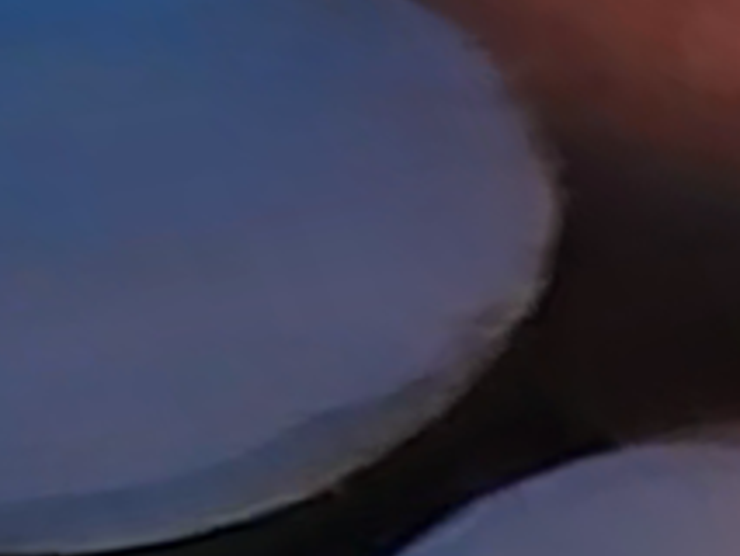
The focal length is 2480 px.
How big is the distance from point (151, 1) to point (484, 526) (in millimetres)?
279

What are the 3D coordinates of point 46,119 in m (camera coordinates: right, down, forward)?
(-0.118, -0.058, 0.921)

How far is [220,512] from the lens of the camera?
2.635ft

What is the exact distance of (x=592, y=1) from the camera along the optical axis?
1.173 metres

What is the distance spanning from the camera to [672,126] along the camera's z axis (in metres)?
1.179

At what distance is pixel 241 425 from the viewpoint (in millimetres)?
826

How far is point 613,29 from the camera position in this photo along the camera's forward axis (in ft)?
3.864

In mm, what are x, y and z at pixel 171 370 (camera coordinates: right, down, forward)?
(-66, 31, 839)

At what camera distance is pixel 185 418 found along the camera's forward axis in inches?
32.45

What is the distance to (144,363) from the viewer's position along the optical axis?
841 mm

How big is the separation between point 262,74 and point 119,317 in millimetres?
136

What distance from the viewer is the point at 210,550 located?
0.806m

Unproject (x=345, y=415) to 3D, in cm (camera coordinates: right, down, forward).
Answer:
(-0.8, 4.6, 83.2)

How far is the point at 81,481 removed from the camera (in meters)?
0.807
